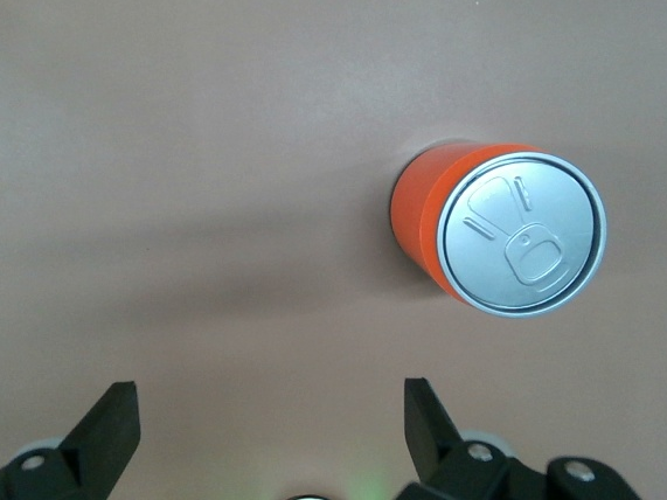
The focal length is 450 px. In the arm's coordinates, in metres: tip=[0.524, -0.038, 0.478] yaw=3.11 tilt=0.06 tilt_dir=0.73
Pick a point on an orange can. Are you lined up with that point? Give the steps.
Orange can: at (498, 231)
Where the gripper would land: (304, 211)
Gap right in the image ≈ 0.193 m
Gap up in the image ≈ 0.006 m, after correcting for the viewing angle (in raw pixels, the point is below the landing spot)
Image right, in the arm's axes = (cos(yaw), sin(yaw)) = (cos(3.11), sin(3.11)) = (-1.000, 0.032)
Image up, in the arm's axes = (-sin(yaw), cos(yaw)) = (-0.032, -1.000)
Move = gap right × image right + gap up × image up = 0.193 × (-1.000, 0.032) + 0.006 × (-0.032, -1.000) = (-0.193, 0.000) m
Target = tip + move = (0.524, -0.038) + (-0.193, 0.000) = (0.331, -0.038) m
Length of the move = √((-0.193)² + 0.000²) = 0.193 m
Lined up (within 0.02 m)? 0.193 ≥ 0.02, so no
